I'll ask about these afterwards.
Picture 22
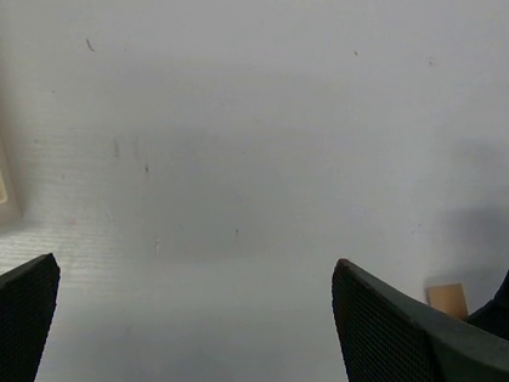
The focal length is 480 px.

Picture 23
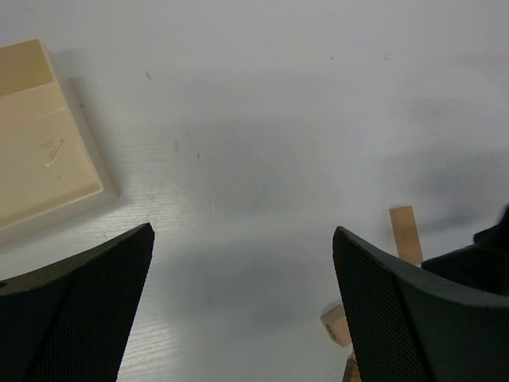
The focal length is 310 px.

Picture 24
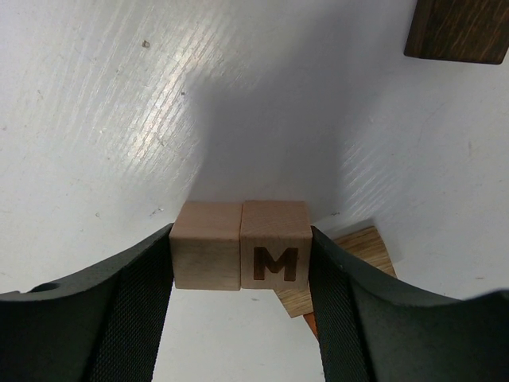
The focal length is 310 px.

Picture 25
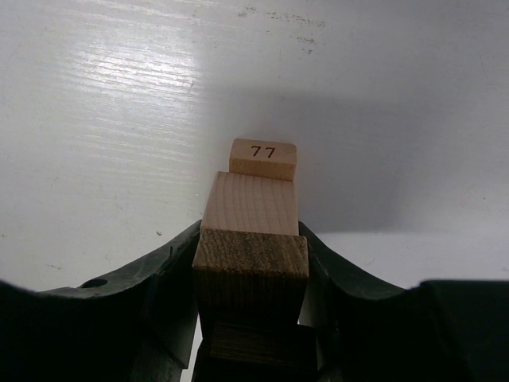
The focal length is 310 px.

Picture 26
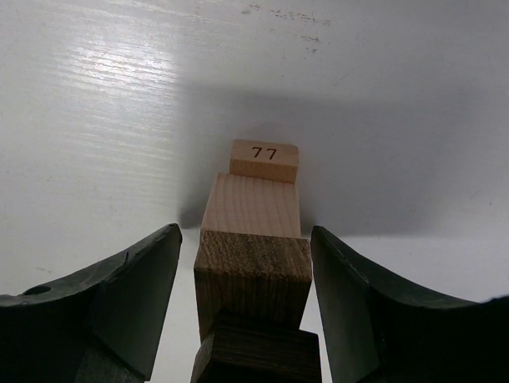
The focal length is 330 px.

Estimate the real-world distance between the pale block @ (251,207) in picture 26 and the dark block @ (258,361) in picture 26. It comes to 0.043 m.
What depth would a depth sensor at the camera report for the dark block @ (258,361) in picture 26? The depth is 0.083 m.
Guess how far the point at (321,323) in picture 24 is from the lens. Roughly 0.113 m from the viewpoint.
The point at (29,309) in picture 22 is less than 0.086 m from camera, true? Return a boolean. false
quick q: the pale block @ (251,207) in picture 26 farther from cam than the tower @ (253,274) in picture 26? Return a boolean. true
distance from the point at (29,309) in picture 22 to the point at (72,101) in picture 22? Close to 0.268 m.
